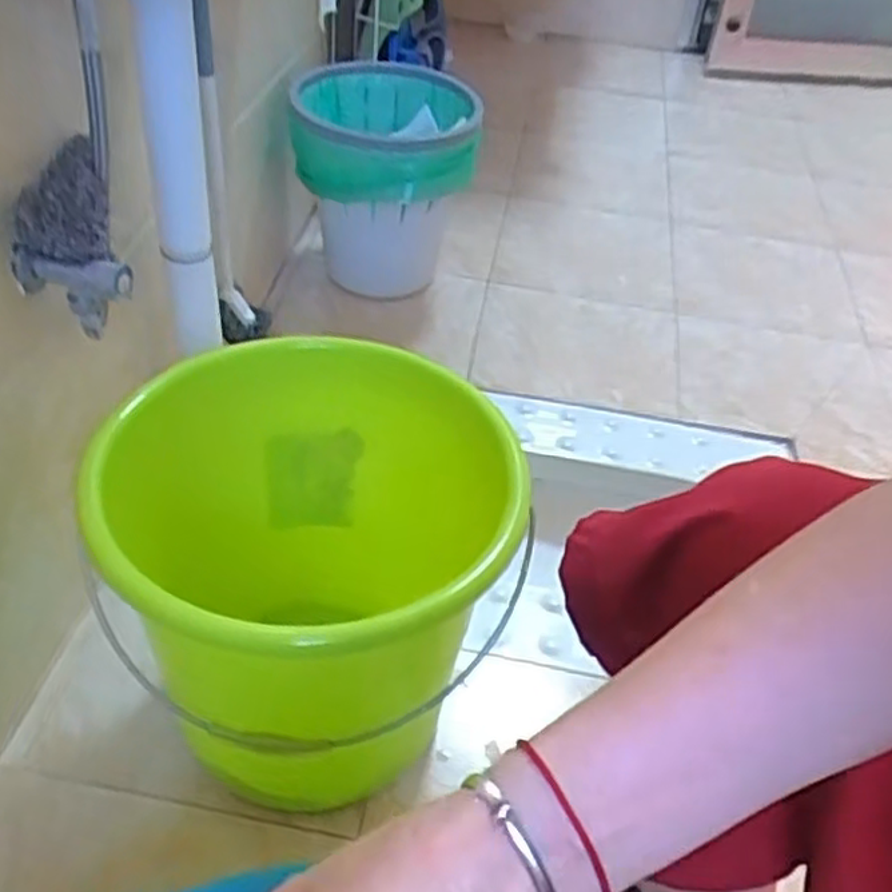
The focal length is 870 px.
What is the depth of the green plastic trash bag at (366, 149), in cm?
116.5
